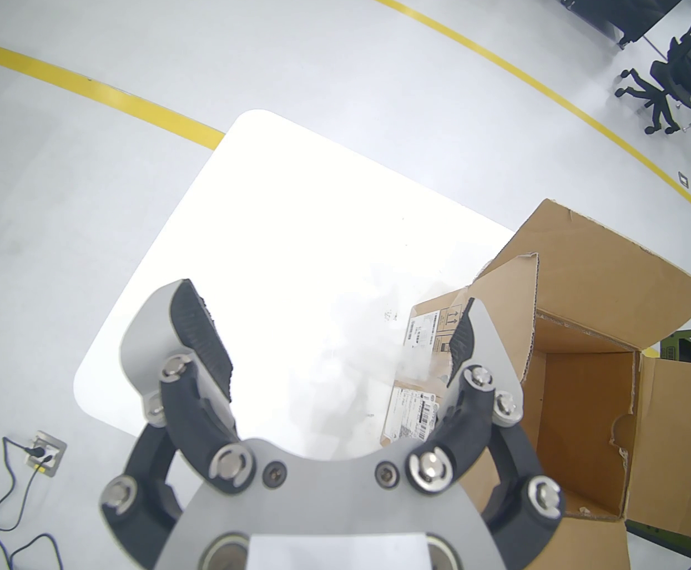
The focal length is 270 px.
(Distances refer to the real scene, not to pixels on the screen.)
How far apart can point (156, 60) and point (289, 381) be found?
5.337 feet

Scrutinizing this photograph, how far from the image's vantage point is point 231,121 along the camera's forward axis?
1154 mm

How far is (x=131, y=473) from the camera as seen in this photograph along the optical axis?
6.6cm

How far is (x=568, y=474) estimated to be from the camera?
0.40 m

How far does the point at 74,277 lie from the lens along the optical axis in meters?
0.87

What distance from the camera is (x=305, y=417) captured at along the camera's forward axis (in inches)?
15.84

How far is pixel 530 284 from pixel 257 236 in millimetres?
391

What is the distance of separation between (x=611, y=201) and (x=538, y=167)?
600 mm

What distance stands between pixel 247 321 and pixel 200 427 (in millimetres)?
368

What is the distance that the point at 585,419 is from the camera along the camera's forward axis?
405 millimetres

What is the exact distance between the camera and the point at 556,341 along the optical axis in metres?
0.43

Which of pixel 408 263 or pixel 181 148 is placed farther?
pixel 181 148

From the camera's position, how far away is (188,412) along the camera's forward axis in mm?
70

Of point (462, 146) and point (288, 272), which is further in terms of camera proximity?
point (462, 146)

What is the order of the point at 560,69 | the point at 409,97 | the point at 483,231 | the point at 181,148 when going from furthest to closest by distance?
the point at 560,69, the point at 409,97, the point at 181,148, the point at 483,231

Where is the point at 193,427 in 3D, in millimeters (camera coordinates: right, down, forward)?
(-41, 38, 67)

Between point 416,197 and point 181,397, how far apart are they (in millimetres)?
542

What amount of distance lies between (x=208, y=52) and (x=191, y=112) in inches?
14.87

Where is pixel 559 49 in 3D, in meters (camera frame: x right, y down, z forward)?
(1.670, -1.834, 1.921)

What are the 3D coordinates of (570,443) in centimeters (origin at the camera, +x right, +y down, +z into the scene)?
(36.7, 25.7, 41.2)

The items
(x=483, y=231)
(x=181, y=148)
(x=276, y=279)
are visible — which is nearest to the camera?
(x=276, y=279)

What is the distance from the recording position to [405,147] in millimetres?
1342

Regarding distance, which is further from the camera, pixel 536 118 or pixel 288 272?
pixel 536 118
